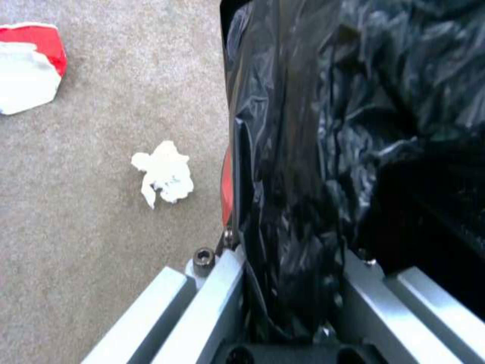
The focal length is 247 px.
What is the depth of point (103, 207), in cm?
34.6
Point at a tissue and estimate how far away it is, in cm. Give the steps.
Position in the image: (164, 172)
Edges: (142, 181), (188, 165)
Size in the image = √((188 − 142)² + (181 − 165)²) = 49 px
Real size ≈ 7.1 cm
Depth = focal length × real size / size in the image = 247 × 7.1 / 49 = 35.8 cm
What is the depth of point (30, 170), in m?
0.329
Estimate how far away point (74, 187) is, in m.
0.341
